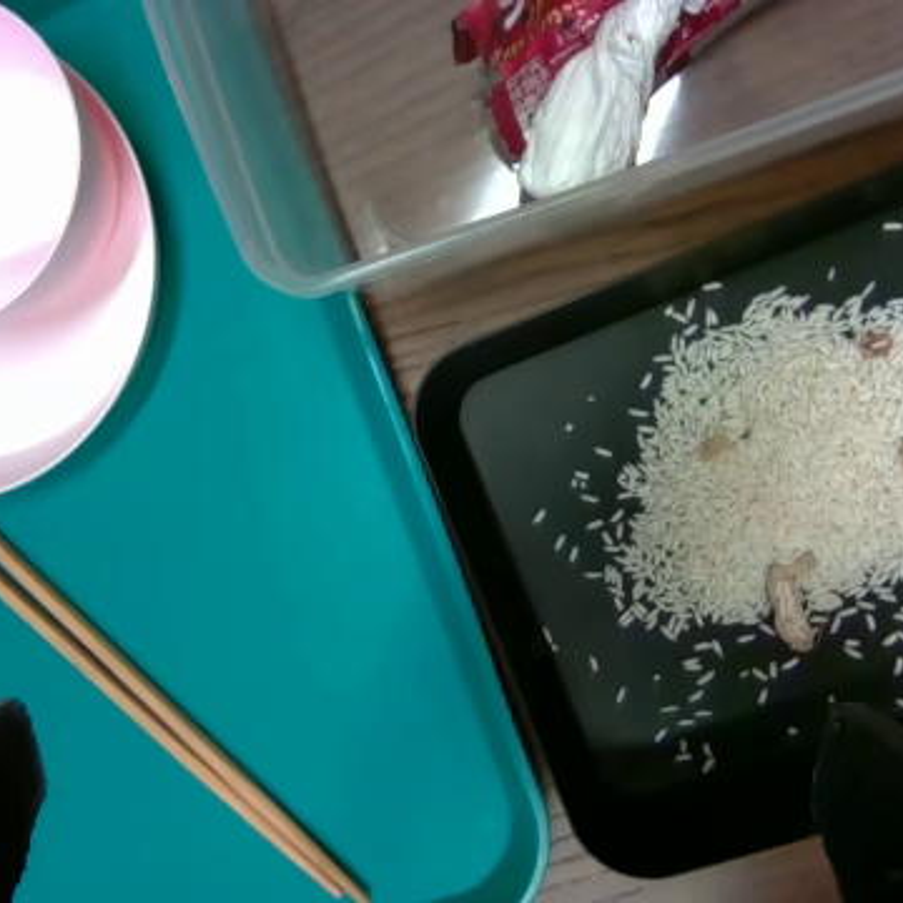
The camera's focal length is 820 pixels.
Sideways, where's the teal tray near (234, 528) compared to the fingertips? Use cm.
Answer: left: 7.7
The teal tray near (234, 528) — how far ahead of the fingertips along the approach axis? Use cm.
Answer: 20.9
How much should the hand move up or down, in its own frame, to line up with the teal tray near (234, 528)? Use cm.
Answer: down: 9.2
